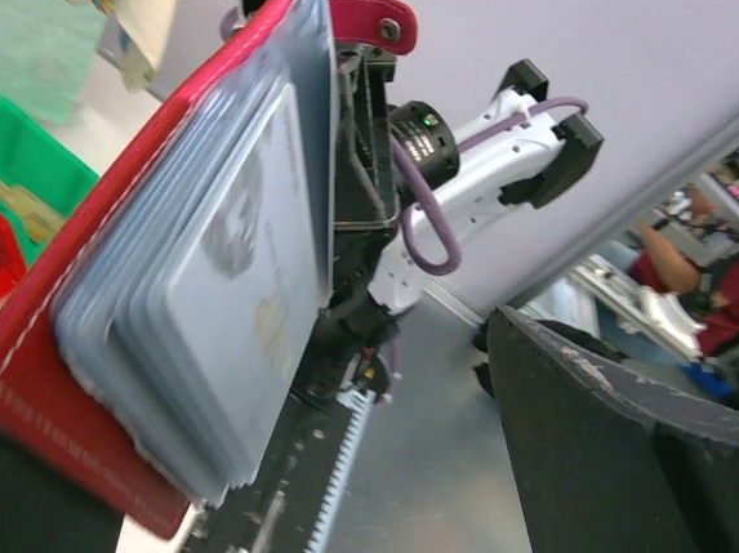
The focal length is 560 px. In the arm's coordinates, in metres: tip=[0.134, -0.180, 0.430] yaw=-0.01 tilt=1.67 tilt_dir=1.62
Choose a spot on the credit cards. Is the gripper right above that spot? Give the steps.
Credit cards: pixel (236, 272)
Going straight down, the gripper lands: below the picture
Offset right in the picture ~ -0.037 m
Offset up in the picture ~ -0.030 m (measured in the arm's xy plane; from this camera angle, the point appears above the landing spot)
Picture right, in the arm's axes = (cos(yaw), sin(yaw)) = (cos(-0.01), sin(-0.01)) = (1.000, -0.010)
Picture up, in the arm's axes = (-sin(yaw), cos(yaw)) = (0.010, 1.000)
Move = offset right * picture right + offset up * picture up = -0.037 * (1.000, -0.010) + (-0.030) * (0.010, 1.000) = (-0.037, -0.030) m
Goal = tip + move = (0.134, -0.180) + (-0.037, -0.030) = (0.097, -0.210) m
Distance to move = sqrt((-0.037)**2 + (-0.030)**2) = 0.048 m
Lined up (within 0.02 m)? 0.048 >= 0.02, so no
